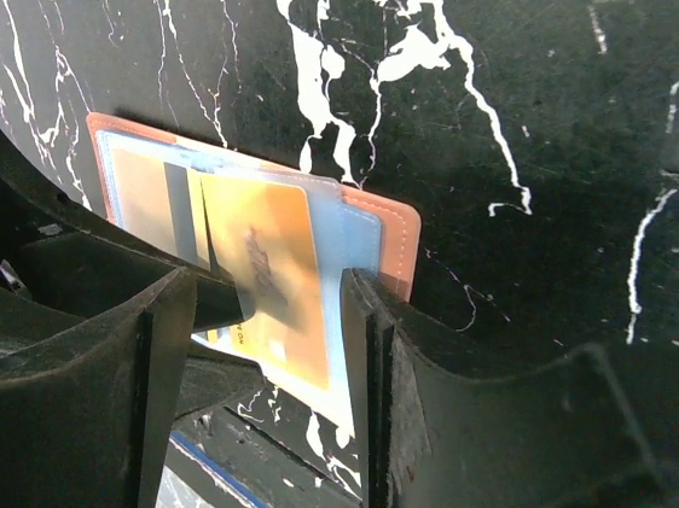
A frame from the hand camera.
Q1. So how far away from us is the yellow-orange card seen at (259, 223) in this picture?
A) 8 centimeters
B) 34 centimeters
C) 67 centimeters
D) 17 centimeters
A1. D)

